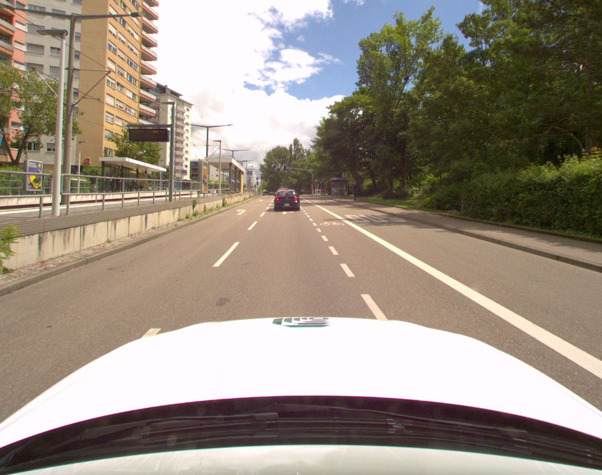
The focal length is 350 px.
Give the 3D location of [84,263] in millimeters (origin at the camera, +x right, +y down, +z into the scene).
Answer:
(-4460, 514, 7199)

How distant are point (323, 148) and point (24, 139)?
119 feet

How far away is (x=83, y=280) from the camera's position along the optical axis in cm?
593

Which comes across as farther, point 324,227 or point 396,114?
point 396,114

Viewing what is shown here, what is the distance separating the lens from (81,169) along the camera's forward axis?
50928 mm

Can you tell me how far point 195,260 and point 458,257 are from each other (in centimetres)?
558

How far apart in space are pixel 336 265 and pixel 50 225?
579 centimetres

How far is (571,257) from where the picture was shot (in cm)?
693

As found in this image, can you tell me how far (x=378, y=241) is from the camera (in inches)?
379

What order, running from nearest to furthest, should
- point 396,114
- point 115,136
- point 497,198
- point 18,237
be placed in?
point 18,237 < point 497,198 < point 396,114 < point 115,136

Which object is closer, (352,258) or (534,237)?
(352,258)

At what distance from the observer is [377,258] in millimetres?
7472

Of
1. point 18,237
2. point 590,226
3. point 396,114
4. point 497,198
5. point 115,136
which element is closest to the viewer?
point 18,237

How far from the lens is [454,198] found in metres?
22.3

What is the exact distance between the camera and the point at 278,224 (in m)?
14.4

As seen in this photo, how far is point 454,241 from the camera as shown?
9606 millimetres

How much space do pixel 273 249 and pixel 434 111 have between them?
12.1 meters

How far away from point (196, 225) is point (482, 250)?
10681 millimetres

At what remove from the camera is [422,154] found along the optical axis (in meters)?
27.4

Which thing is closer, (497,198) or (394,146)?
(497,198)

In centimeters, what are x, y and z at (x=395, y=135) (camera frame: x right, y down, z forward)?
(923, -983, 3266)

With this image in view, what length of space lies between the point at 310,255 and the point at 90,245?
5.36 metres

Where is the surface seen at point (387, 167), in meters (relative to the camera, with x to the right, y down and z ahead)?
(8.24, -6.63, 32.54)
